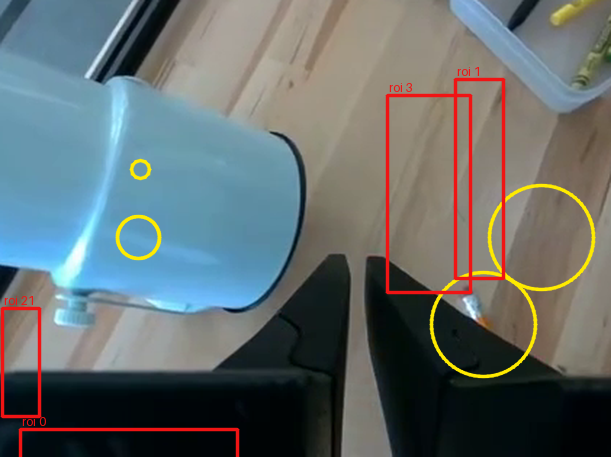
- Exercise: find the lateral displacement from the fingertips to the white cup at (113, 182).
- Left 0.09 m
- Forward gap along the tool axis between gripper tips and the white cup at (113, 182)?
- 0.09 m
